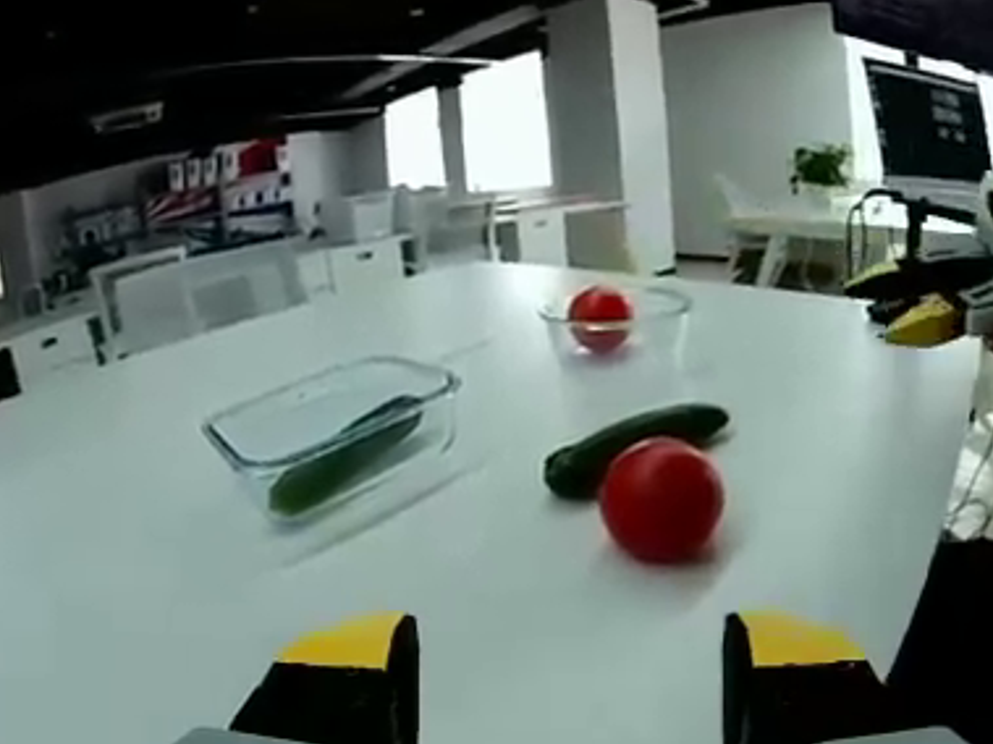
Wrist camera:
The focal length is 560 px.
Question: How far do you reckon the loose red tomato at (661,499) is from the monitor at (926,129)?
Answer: about 94.5 centimetres

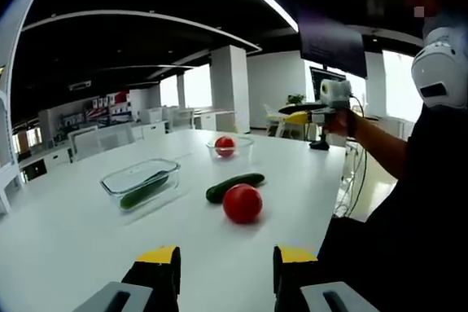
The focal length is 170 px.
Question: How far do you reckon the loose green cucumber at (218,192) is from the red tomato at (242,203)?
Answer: about 9.0 centimetres

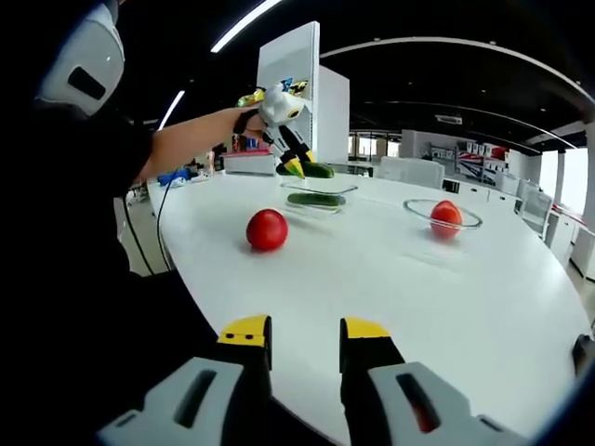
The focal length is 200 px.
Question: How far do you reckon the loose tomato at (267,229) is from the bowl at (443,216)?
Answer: about 33.8 centimetres

